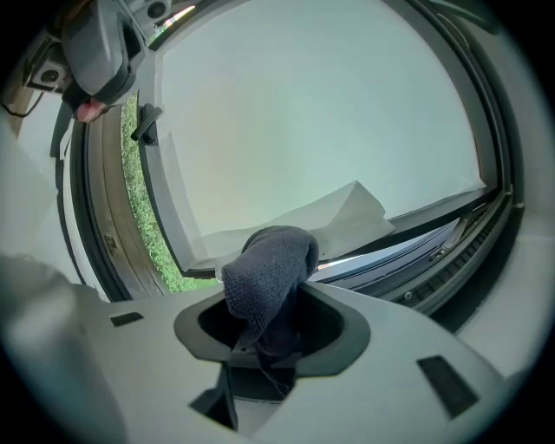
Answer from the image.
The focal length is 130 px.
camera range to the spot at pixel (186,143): 23.1 cm
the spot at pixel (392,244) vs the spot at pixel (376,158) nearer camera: the spot at pixel (392,244)
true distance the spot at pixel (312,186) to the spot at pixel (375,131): 14.4 cm
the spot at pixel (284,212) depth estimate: 22.0 cm
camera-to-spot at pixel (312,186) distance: 20.2 cm
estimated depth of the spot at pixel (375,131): 16.0 cm
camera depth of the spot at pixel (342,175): 18.9 cm
